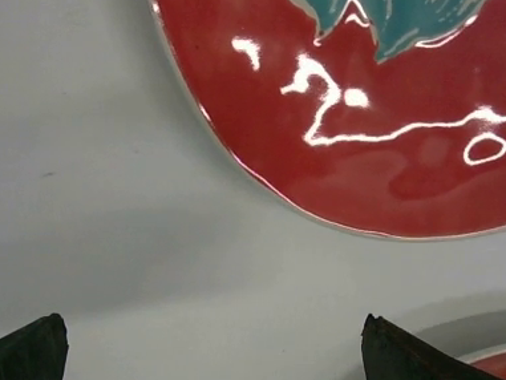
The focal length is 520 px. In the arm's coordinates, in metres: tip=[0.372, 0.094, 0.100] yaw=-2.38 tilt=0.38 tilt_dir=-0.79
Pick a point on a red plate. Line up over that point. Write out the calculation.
Red plate: pixel (494, 118)
Going straight down, the gripper lands at: (220, 210)
Offset right in the picture ≈ 0.105 m
Offset up in the picture ≈ 0.042 m
Picture right, in the arm's axes = (cos(yaw), sin(yaw)) = (cos(-2.38), sin(-2.38)) = (-0.724, -0.690)
Picture up, in the arm's axes = (-sin(yaw), cos(yaw)) = (0.690, -0.724)
Move = offset right × picture right + offset up × picture up = 0.105 × (-0.724, -0.690) + 0.042 × (0.690, -0.724) = (-0.047, -0.103) m
New position = tip + move = (0.372, 0.094) + (-0.047, -0.103) = (0.325, -0.009) m
Distance to move = √((-0.047)² + (-0.103)²) = 0.113 m
Lined up already (within 0.02 m)? 0.113 ≥ 0.02, so no
